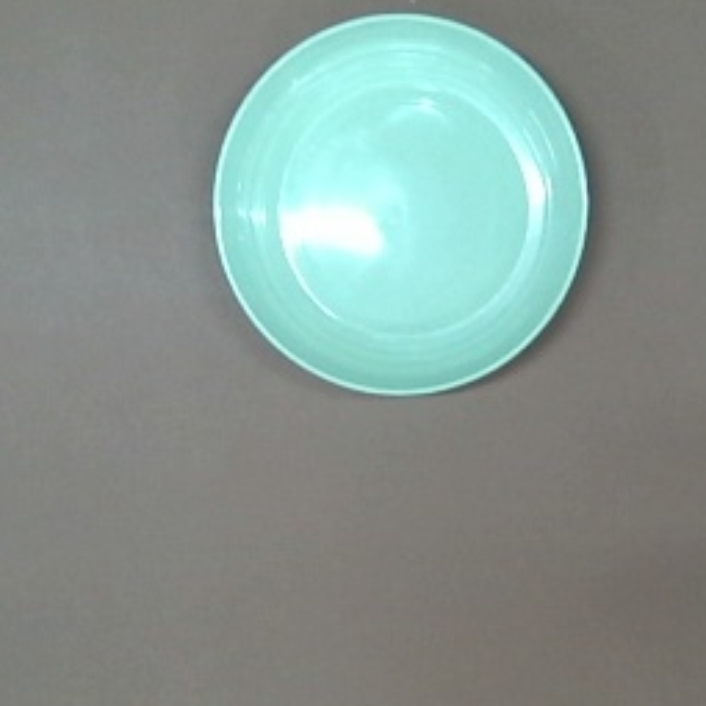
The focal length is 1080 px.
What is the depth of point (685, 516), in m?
0.61
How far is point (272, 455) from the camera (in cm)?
61.2
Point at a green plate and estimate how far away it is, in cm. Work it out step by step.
Position in the image: (402, 192)
Edge pixels: (400, 15), (400, 394)
Apparent span = 394 - 15 = 379 px
Physical span ≈ 19.9 cm
Distance = focal length × physical span / apparent span = 1080 × 19.9 / 379 = 56.7 cm
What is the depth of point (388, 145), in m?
0.59
